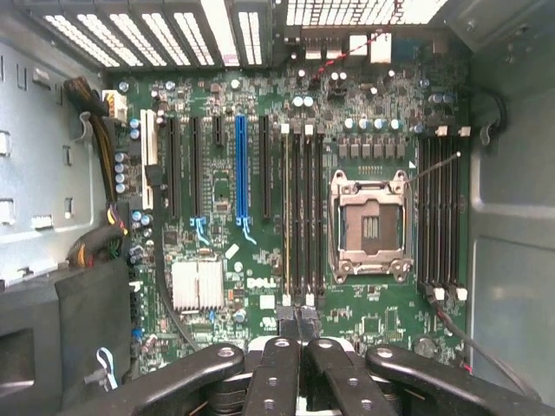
[INFO] point (554, 160) camera depth: 0.23 metres
[INFO] depth to point (429, 141): 0.31 metres
[INFO] point (443, 302) depth from viewpoint: 0.31 metres
